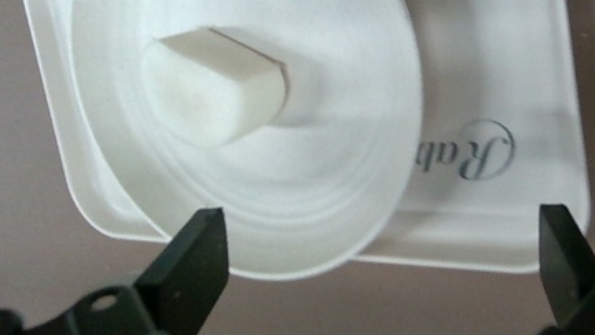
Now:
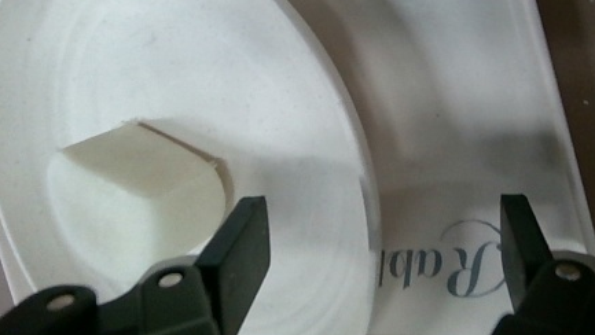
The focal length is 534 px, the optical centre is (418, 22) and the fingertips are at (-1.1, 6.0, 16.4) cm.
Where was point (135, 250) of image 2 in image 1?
[221, 121]
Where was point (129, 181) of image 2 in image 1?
[219, 67]
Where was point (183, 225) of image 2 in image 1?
[257, 106]
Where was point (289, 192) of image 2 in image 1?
[338, 91]
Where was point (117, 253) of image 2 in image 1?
[204, 122]
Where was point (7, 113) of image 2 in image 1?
[90, 11]
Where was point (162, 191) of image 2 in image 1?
[245, 77]
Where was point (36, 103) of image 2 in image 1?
[115, 6]
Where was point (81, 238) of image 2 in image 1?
[171, 110]
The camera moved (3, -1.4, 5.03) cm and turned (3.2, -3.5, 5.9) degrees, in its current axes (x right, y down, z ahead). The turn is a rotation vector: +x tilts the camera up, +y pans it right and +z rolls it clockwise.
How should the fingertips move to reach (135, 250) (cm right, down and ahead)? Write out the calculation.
Same point in image 1: (221, 121)
Lens distortion: small
Corrected for the turn = (221, 121) rotated by (-3.2, 3.5, -5.9) degrees = (268, 168)
Disparity in x = 268 - 135 = 133 px
Pixels from centre = 268 - 418 = -150 px
Depth = (focal length * move right - pixels from centre * move ahead) / disparity = (534 * 3 - (-150) * 5.03) / 133 = (1602 - (-754.5)) / 133 = 2356.5 / 133 = 17.7 cm
Right of the camera ~ -9.5 cm
Down from the camera ~ 7.7 cm
From the fingertips = (right, down, depth) - fingertips = (-9.5, 7.7, 17.7) - (-1.1, 6.0, 16.4) = (-8.4, 1.7, 1.3) cm
Would the fingertips close on that exact spot? no
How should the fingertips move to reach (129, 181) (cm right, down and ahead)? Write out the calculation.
Same point in image 1: (219, 67)
Lens distortion: small
Corrected for the turn = (219, 67) rotated by (-3.2, 3.5, -5.9) degrees = (261, 114)
Disparity in x = 261 - 129 = 132 px
Pixels from centre = 261 - 418 = -157 px
Depth = (focal length * move right - pixels from centre * move ahead) / disparity = (534 * 3 - (-157) * 5.03) / 132 = (1602 - (-789.71)) / 132 = 2391.71 / 132 = 18.1 cm
Right of the camera ~ -9.9 cm
Down from the camera ~ 5.5 cm
From the fingertips = (right, down, depth) - fingertips = (-9.9, 5.5, 18.1) - (-1.1, 6.0, 16.4) = (-8.8, -0.5, 1.7) cm
Would the fingertips close on that exact spot? no
